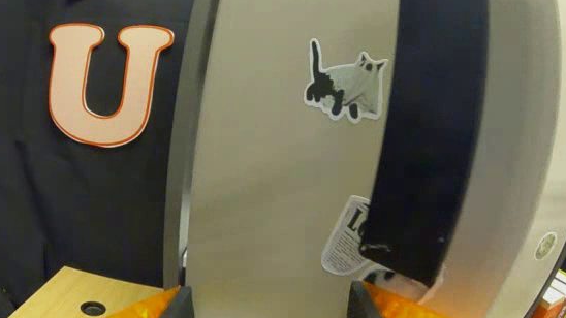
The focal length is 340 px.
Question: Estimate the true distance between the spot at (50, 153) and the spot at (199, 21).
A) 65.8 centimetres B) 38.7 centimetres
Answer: A

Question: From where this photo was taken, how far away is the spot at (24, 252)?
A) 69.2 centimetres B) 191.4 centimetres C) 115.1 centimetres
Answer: A

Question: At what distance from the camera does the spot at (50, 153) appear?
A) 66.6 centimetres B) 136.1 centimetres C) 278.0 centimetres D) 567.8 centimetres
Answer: A

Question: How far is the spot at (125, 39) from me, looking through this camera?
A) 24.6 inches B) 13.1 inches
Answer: A

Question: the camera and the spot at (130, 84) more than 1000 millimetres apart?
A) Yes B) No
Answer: B

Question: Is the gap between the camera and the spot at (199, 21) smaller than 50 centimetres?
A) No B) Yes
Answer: B

